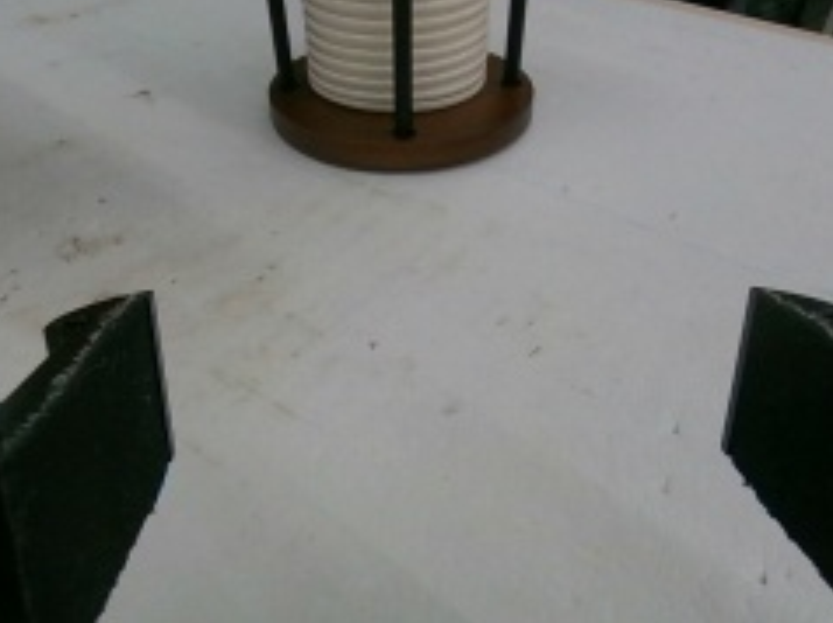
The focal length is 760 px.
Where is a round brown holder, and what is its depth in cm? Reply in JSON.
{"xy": [341, 134], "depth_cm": 27.5}
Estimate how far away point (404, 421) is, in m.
0.19
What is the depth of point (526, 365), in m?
0.20
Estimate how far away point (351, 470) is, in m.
0.18
